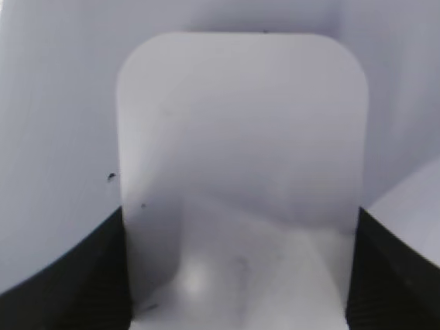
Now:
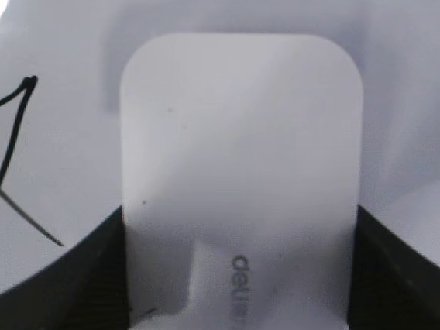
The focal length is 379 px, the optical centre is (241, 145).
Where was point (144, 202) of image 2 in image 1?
moved
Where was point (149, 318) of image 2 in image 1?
moved
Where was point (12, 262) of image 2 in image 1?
out of view
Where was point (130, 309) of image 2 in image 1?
on the gripper
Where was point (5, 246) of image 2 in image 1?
out of view
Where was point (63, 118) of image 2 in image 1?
out of view
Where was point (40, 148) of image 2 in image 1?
out of view
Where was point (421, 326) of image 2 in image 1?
on the gripper
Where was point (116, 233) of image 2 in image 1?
on the gripper
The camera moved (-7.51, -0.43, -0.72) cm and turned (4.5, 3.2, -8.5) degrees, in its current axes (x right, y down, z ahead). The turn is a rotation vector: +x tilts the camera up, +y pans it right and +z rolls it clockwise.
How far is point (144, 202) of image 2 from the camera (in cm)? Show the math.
Same point in image 1: it moved, so can't triangulate
Estimated depth ≈ 9.6 cm
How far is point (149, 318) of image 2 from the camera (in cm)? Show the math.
Same point in image 1: it moved, so can't triangulate
Estimated depth ≈ 10.3 cm
